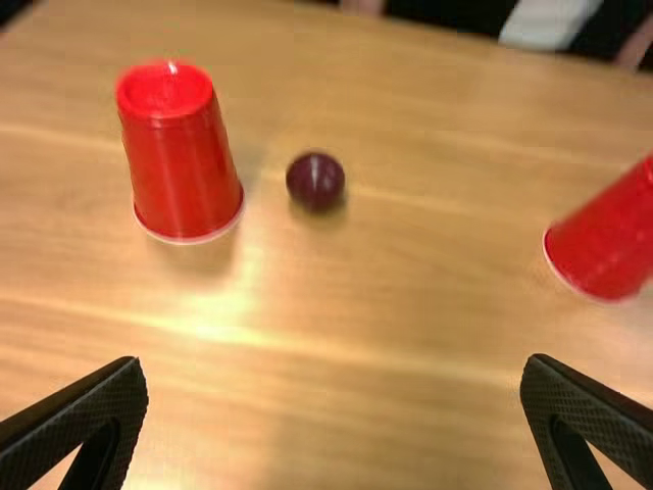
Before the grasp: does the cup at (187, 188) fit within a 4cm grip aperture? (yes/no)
No

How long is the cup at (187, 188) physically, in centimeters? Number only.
13.6

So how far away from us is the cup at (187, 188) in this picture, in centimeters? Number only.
29.2

